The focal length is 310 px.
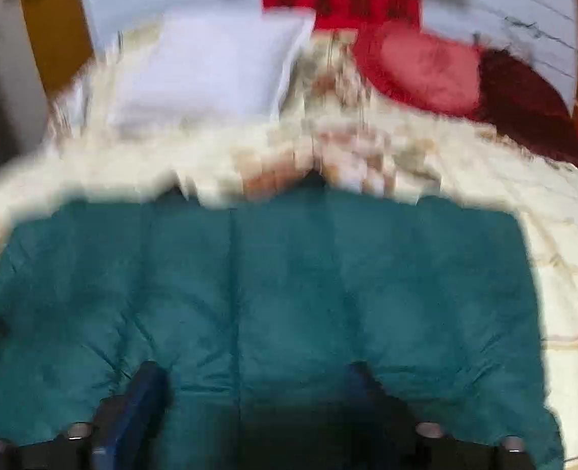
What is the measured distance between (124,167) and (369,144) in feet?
1.217

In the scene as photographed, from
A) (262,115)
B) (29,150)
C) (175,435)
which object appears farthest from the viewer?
(29,150)

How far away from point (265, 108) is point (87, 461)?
0.652 m

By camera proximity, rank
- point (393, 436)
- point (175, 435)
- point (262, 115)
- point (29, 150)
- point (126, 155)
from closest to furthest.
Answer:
1. point (393, 436)
2. point (175, 435)
3. point (126, 155)
4. point (262, 115)
5. point (29, 150)

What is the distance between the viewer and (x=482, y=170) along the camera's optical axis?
1.290 feet

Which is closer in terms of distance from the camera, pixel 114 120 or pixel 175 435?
pixel 175 435

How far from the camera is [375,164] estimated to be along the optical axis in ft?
1.275

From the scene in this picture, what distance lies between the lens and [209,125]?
1.836 ft

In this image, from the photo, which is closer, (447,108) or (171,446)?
(171,446)

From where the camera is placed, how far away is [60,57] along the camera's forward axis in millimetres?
881

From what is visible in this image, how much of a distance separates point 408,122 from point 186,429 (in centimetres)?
65.3

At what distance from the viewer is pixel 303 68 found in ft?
2.524

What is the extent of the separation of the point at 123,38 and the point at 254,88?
0.572 metres

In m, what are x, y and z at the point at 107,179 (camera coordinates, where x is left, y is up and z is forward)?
(0.262, 0.092, 0.403)

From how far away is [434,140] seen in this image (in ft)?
1.574

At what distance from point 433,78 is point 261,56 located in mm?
475

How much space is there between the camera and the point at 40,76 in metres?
0.931

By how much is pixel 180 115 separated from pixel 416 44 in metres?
0.690

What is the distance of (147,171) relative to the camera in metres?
0.407

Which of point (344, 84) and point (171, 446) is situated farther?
point (344, 84)

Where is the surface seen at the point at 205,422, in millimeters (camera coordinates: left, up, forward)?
(27, -61, 87)

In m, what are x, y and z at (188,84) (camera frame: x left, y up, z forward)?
(0.201, 0.331, 0.595)

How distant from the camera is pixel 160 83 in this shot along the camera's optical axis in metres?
0.600
